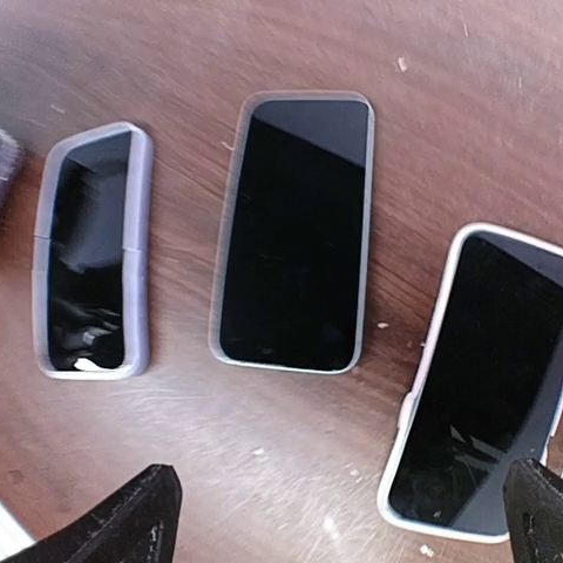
Lateral shift needed to align the end effector with the phone seen at [482, 407] in cm? Answer: right: 6.7
What advance is still needed to bring the fingertips level with the phone seen at [482, 407] in cm? Leave out the unit. Answer: 7.1
